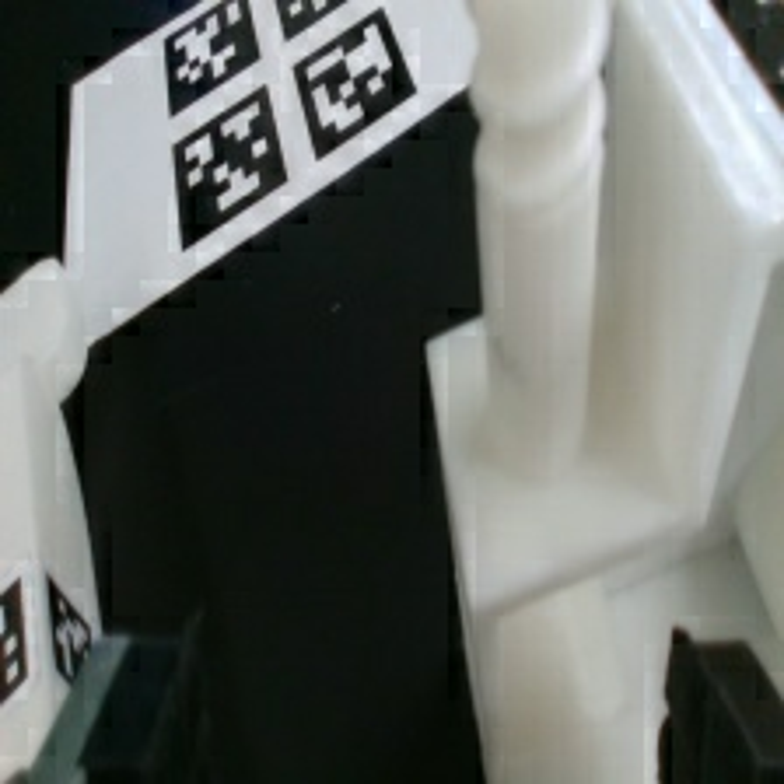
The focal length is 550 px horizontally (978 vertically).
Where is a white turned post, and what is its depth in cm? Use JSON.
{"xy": [537, 92], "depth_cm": 5.8}
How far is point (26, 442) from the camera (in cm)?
16.8
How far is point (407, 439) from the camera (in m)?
0.178
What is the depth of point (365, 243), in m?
0.215
